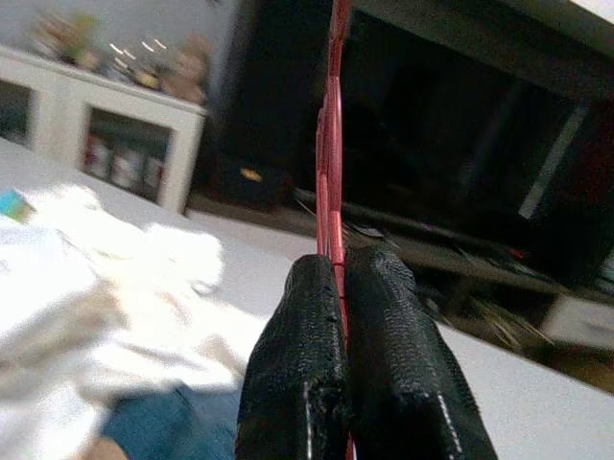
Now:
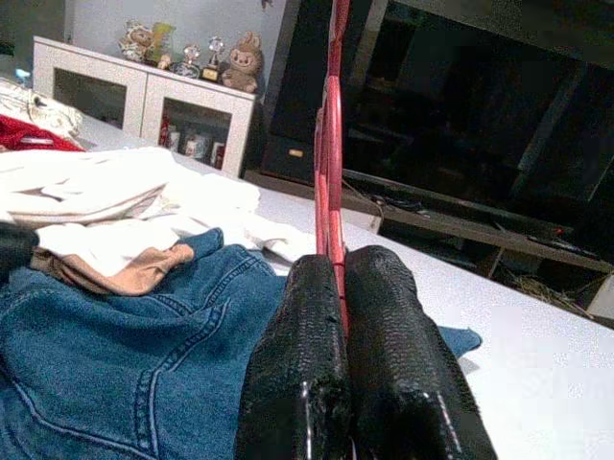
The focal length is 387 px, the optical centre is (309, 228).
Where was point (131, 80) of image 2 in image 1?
[45, 83]
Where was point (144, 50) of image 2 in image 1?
[62, 46]
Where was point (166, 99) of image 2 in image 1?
[91, 107]
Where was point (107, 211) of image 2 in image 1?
out of view
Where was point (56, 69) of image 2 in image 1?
out of view
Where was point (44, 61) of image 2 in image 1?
out of view
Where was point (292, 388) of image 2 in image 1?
on the gripper
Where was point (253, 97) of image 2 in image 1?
[200, 109]
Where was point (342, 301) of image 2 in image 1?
on the gripper
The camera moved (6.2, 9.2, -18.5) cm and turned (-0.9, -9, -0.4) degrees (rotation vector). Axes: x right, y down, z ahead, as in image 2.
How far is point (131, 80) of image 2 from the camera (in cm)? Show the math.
Match in image 1: (45, 83)
Lens distortion: small
Without the rotation = (45, 83) rotated by (0.9, 9, 0.4) degrees = (126, 87)
Disparity in y = 87 - 80 = 7 px, too small to triangulate
Depth by eye ~ 131.6 cm
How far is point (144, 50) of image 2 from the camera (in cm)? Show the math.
Match in image 1: (62, 46)
Lens distortion: small
Without the rotation = (62, 46) rotated by (0.9, 9, 0.4) degrees = (140, 52)
Disparity in x = 140 - 144 = -4 px, too small to triangulate
Depth by eye ~ 156.5 cm
